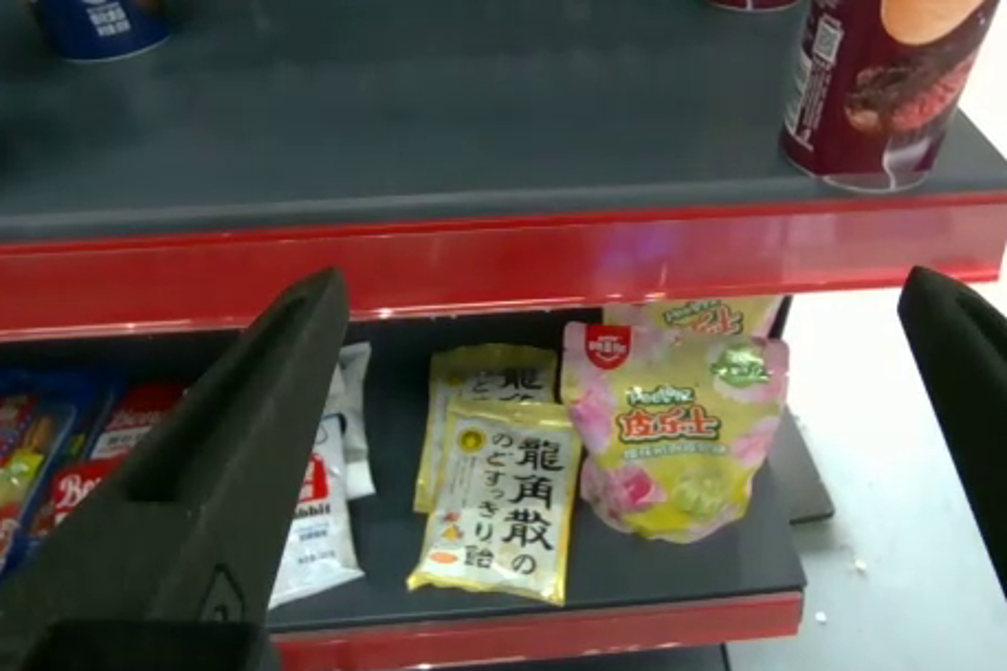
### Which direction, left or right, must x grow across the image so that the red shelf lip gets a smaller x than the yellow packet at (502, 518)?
right

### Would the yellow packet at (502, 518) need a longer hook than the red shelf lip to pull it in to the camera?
yes

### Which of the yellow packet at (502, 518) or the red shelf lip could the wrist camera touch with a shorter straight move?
the red shelf lip

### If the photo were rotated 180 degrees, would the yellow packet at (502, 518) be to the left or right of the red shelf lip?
left

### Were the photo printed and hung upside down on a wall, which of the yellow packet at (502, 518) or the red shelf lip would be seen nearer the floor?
the red shelf lip

